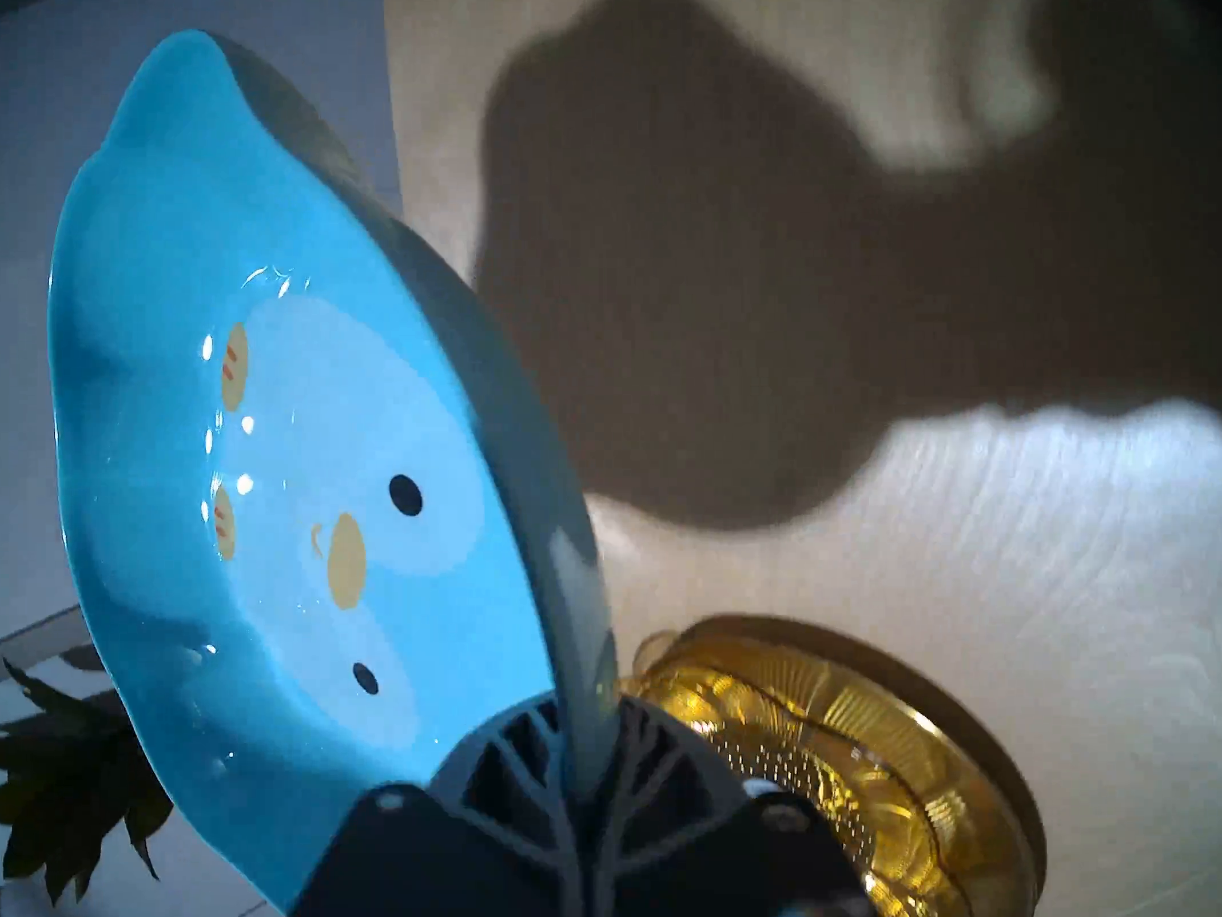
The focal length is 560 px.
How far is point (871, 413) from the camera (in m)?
0.186
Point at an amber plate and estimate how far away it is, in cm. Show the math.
Pixel: (838, 767)
Endpoints: (704, 618), (1035, 910)
Apparent size = √((1035 - 704)² + (910 - 618)²) = 441 px
Real size ≈ 19.6 cm
Depth = focal length × real size / apparent size = 560 × 19.6 / 441 = 24.9 cm
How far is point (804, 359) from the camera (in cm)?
19.6
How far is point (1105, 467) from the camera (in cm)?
13.9
